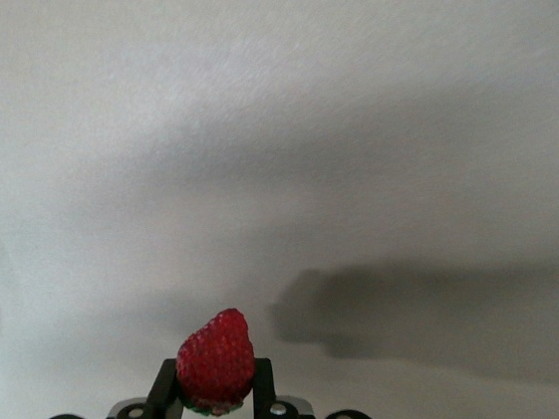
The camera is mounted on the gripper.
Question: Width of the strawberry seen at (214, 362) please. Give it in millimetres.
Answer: Best guess: 29mm.

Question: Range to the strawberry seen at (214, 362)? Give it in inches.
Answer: I'd estimate 5.5in.

